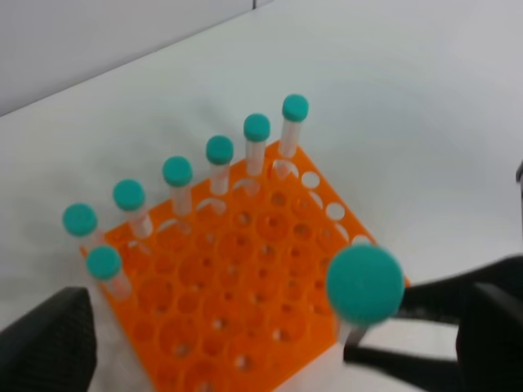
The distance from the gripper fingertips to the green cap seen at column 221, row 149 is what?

0.255 metres

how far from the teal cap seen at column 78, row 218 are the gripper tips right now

0.235 metres

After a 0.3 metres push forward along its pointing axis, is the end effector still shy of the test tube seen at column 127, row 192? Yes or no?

No

